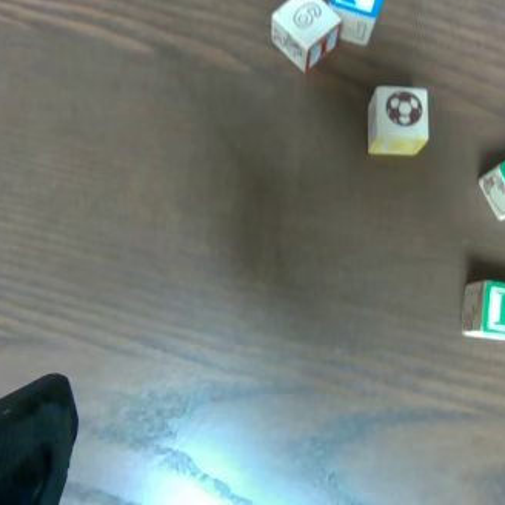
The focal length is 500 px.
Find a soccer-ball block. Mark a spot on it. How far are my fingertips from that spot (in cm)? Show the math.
Where the fingertips would meet: pixel (312, 405), depth: about 9.5 cm
Soccer-ball block: pixel (397, 105), depth: about 28.4 cm
Forward = object depth - fingertip depth = 28.4 - 9.5 = 18.9 cm
Right of the fingertips: about 4.7 cm
Down from the fingertips: about -10.3 cm
Total distance = sqrt(forward^2 + right^2 + down^2) = sqrt(18.9^2 + 4.7^2 + (-10.3)^2) = 22.0 cm
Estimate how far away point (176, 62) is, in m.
0.310
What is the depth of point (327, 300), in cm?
29.1
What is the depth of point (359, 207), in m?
0.302
